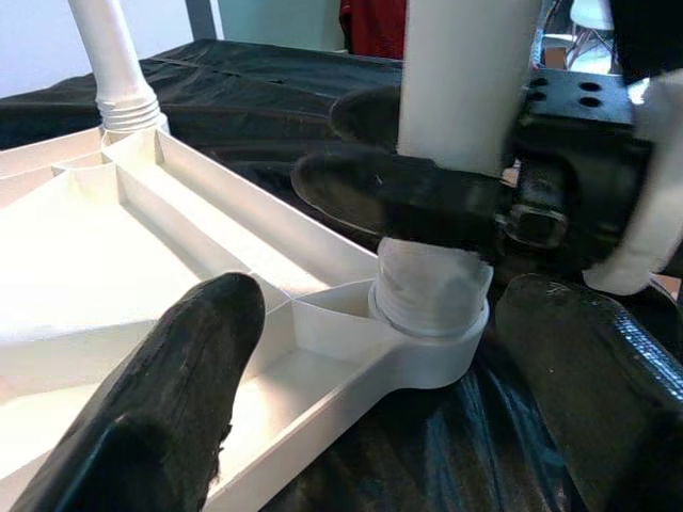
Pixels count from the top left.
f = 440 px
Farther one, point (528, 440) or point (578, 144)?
Point (528, 440)

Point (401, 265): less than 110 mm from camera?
No

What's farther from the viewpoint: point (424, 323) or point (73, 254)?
Point (73, 254)

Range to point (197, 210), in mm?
273 mm

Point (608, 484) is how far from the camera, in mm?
64 mm

